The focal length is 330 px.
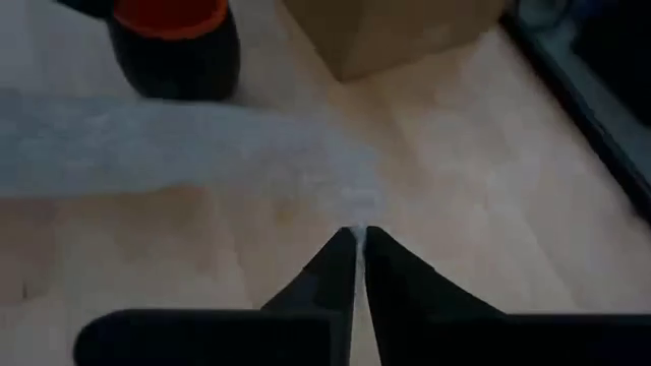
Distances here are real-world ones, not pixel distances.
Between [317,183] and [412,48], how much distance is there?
0.218m

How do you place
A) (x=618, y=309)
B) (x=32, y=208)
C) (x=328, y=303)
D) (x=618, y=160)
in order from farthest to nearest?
(x=618, y=160), (x=618, y=309), (x=32, y=208), (x=328, y=303)

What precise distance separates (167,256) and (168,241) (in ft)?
0.045

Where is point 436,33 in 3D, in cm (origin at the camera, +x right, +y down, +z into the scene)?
(13.5, -18.6, 40.1)

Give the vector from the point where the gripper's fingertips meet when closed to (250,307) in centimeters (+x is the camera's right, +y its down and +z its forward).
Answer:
(-7.6, 8.7, 17.1)

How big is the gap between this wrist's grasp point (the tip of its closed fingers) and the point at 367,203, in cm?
23.7

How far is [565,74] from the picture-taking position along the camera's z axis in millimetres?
472

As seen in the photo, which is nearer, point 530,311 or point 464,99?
point 530,311

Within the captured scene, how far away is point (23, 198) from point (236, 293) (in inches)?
7.97

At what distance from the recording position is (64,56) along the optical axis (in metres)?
0.349

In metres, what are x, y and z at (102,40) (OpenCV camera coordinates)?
(-0.253, -0.162, 0.366)

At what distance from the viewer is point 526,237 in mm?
364

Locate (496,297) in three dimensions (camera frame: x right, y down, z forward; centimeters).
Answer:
(17.0, 11.3, 32.7)

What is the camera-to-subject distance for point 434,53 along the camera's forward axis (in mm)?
457

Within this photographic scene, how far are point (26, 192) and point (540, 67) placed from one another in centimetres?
64.3

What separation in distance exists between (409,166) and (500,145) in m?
0.137

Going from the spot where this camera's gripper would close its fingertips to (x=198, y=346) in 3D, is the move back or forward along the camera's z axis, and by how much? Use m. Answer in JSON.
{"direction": "back", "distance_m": 0.076}

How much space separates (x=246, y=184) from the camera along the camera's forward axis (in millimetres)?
327

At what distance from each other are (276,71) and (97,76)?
191 millimetres

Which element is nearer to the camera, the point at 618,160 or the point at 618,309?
the point at 618,309

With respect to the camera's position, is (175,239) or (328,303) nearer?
(328,303)

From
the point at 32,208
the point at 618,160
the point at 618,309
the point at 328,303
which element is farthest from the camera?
the point at 618,160

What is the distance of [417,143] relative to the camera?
391mm

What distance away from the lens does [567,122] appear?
0.458 m

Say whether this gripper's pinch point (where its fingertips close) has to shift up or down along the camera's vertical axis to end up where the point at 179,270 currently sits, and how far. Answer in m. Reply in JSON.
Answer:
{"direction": "down", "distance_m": 0.056}

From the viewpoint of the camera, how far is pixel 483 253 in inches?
13.61

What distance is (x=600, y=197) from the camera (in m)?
0.410
